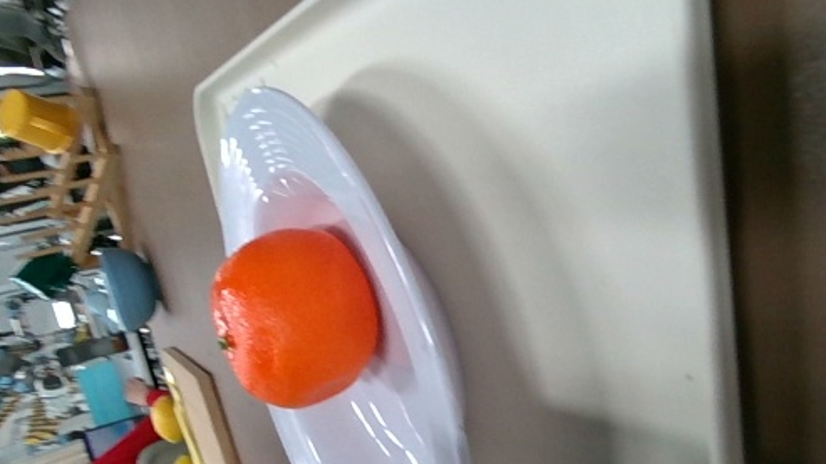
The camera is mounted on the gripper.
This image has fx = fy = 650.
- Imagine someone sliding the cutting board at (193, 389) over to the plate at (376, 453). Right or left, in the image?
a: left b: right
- b
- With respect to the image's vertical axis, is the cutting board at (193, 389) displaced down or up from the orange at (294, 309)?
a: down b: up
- a
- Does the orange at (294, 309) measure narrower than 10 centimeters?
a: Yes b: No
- a
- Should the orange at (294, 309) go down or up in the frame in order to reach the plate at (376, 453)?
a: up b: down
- b
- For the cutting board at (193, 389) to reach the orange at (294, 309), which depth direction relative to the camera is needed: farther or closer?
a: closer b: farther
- a
